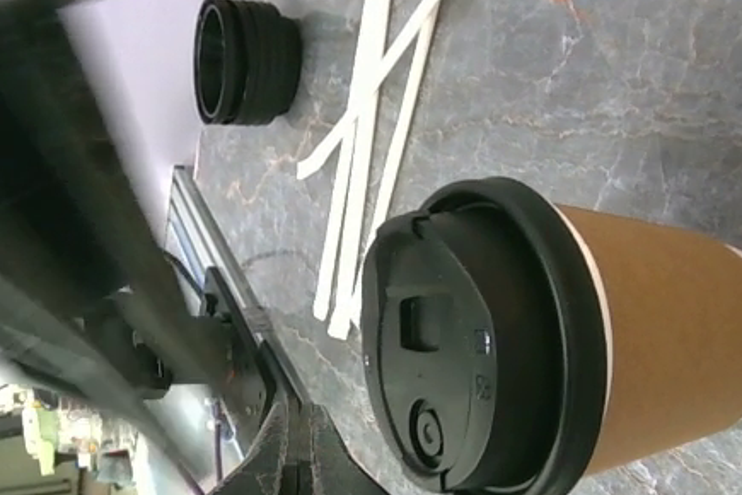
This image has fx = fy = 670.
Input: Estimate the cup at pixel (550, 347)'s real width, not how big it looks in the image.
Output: About 3.0 in.
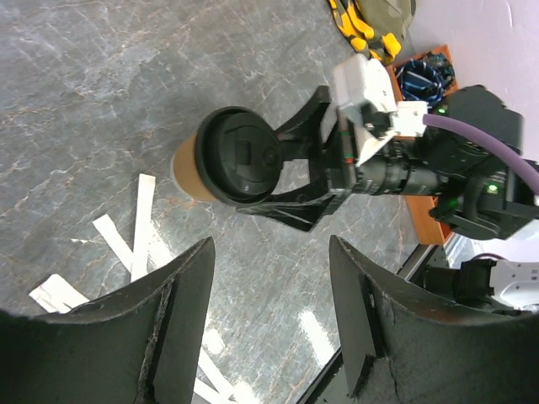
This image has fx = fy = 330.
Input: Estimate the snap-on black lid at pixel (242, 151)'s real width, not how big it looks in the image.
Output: About 3.1 in.
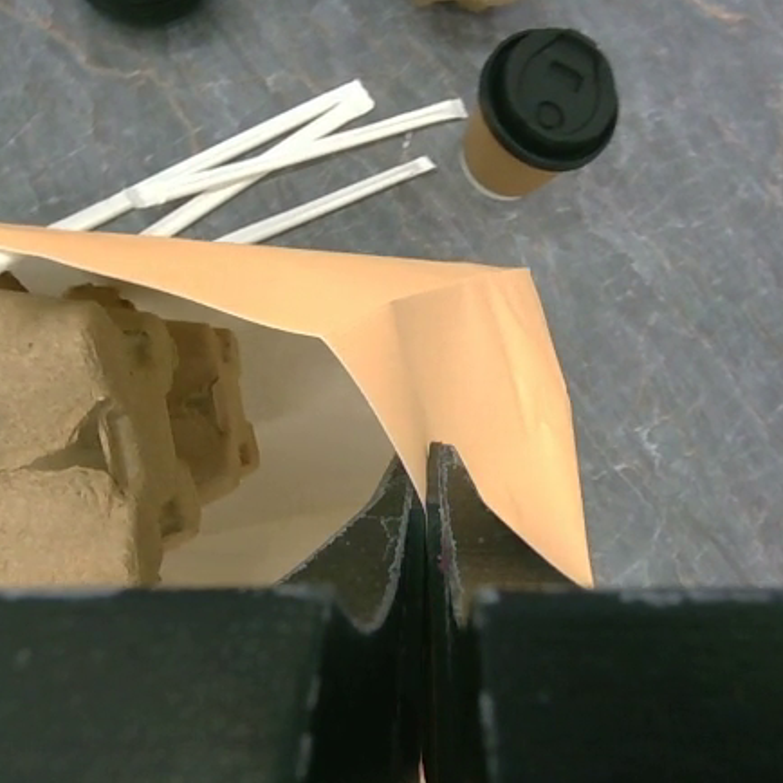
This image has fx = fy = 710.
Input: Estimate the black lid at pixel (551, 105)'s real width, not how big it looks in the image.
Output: About 3.3 in.
